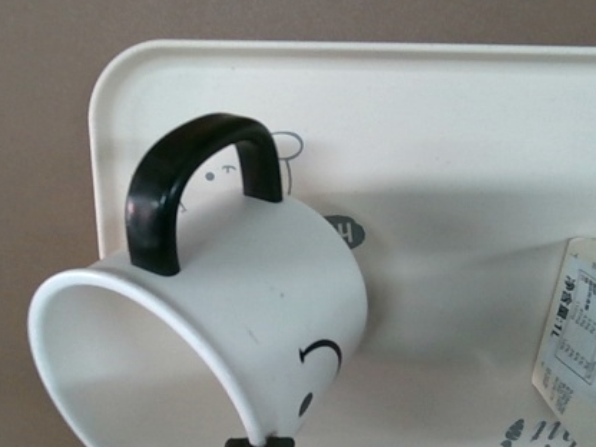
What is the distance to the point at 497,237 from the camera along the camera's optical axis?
24.0 cm

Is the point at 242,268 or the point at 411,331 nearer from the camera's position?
the point at 242,268

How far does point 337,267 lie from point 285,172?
0.07m

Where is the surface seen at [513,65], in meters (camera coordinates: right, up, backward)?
(0.086, 0.063, -0.225)

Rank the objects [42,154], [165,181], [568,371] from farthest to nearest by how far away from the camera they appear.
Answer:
1. [42,154]
2. [568,371]
3. [165,181]

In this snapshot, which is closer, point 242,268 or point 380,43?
point 242,268

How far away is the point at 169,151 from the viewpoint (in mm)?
139

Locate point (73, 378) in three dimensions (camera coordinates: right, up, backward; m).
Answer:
(-0.073, -0.051, -0.177)

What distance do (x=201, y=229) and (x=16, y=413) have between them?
196 millimetres

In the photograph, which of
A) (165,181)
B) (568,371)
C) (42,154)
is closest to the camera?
(165,181)

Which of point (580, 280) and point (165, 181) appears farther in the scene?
point (580, 280)

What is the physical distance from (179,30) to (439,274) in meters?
0.15

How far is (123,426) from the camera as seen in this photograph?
0.602 ft

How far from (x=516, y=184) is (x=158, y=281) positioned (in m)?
0.16

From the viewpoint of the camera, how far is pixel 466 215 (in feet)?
0.79

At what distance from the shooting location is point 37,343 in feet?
0.55

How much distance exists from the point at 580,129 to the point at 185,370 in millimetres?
185

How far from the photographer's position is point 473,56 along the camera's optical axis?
0.738 ft

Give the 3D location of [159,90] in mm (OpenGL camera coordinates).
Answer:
(-59, 56, -239)

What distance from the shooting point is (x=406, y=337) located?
25.4 cm

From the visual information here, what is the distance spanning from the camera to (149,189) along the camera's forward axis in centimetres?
13.5

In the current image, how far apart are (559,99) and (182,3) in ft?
0.52

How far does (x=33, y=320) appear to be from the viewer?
0.533 feet
